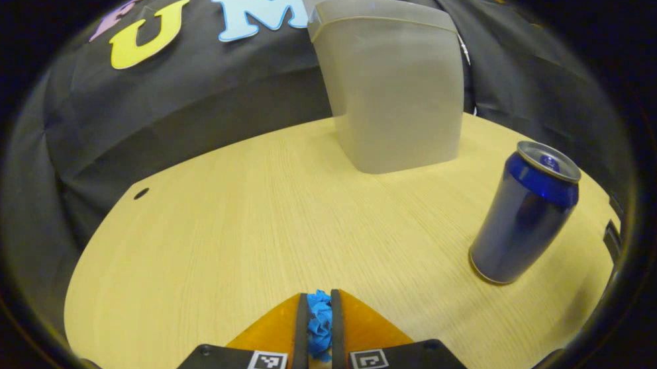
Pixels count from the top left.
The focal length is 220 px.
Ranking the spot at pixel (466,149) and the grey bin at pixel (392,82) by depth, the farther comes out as the spot at pixel (466,149).
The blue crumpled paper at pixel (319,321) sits 103 millimetres from the camera.
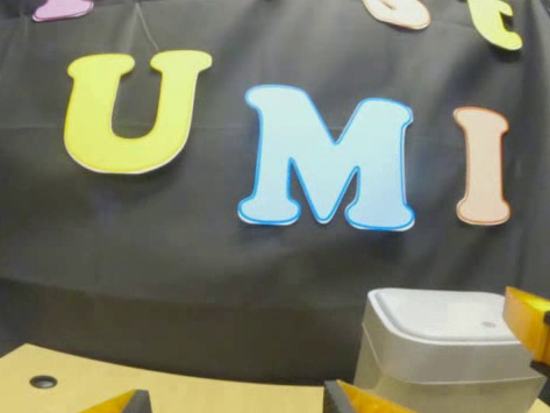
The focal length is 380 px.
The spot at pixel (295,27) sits 795 millimetres from the camera.
